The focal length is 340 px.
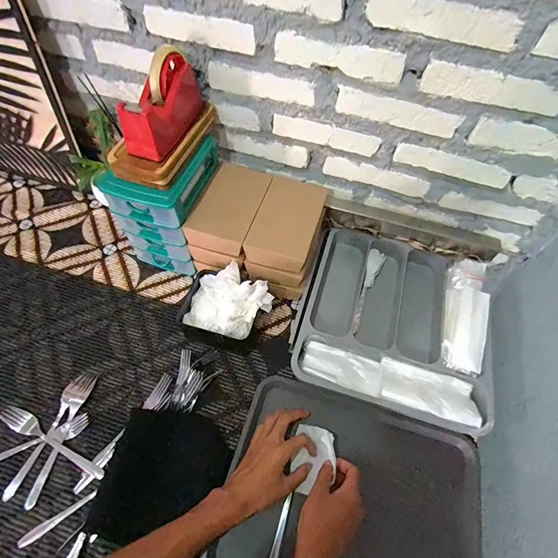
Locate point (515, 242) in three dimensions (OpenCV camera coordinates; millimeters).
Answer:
(454, -70, 657)

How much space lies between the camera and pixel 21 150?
0.775m

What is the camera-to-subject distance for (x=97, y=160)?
74.7cm

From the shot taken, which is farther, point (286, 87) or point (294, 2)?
point (286, 87)

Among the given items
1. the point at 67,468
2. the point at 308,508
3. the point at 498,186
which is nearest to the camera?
the point at 308,508

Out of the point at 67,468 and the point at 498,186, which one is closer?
the point at 67,468

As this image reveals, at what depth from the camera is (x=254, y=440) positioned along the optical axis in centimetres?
51.4

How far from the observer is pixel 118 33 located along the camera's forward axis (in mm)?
574

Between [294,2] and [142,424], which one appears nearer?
[294,2]

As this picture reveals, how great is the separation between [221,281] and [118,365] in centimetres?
23.2

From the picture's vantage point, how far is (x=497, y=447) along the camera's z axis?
2.014 feet

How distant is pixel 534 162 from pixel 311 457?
0.576 metres

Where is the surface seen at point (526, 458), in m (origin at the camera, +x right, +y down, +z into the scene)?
(0.394, 0.286, 0.545)

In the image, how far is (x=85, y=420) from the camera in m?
0.542

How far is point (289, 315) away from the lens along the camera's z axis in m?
0.672

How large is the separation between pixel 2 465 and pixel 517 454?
0.809 metres

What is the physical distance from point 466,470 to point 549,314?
309mm

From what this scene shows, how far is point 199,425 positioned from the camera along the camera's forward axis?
1.816 feet

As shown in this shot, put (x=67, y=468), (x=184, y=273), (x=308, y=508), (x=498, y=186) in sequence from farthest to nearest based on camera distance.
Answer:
(x=184, y=273)
(x=498, y=186)
(x=67, y=468)
(x=308, y=508)

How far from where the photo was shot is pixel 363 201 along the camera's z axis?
0.704 meters

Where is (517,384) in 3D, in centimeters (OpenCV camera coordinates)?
(43.4, 19.2, 62.2)

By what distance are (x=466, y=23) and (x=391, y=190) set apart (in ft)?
0.895

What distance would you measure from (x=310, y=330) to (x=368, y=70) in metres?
0.418
